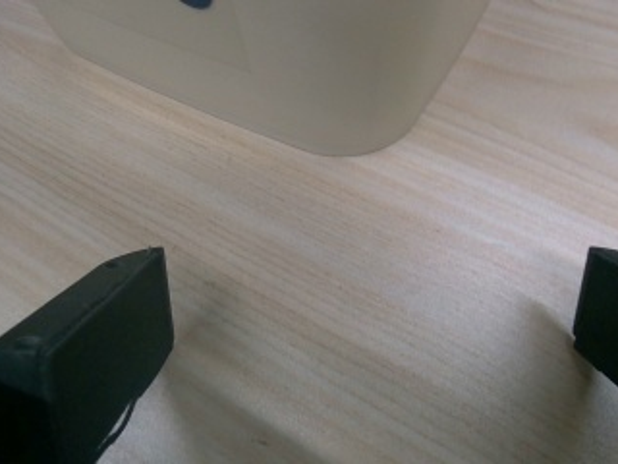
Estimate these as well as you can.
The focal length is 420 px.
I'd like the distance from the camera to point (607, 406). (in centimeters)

Approximately 8.7 centimeters.

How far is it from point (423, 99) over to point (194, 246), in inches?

About 3.1 inches apart.

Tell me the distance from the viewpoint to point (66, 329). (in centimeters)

About 5.8 centimeters from the camera.

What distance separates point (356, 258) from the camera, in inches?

Close to 4.3 inches.

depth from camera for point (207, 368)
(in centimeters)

It's about 9.9 centimeters away.

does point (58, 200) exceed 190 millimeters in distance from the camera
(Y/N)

N

